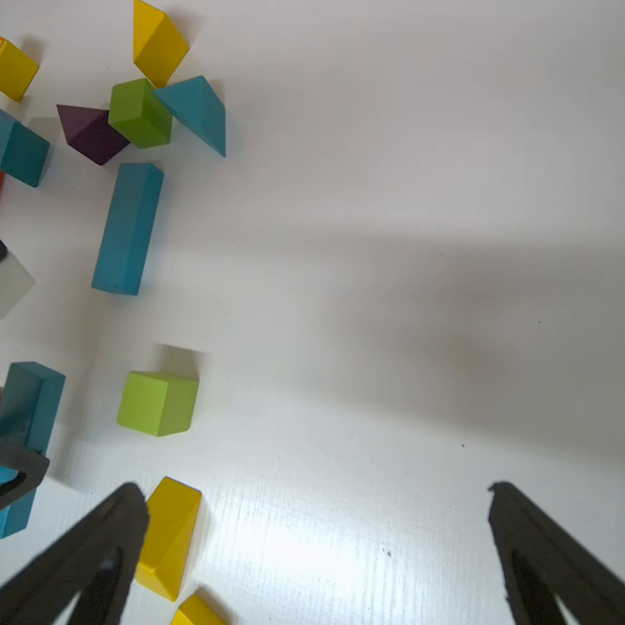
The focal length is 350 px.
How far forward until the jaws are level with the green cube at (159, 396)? 9.5 cm
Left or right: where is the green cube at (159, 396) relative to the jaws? left
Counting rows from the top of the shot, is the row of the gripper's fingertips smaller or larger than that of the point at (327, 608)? smaller
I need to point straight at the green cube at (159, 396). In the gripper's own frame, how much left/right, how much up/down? left 8.6 cm, down 4.3 cm
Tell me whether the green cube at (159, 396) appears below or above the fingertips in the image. above
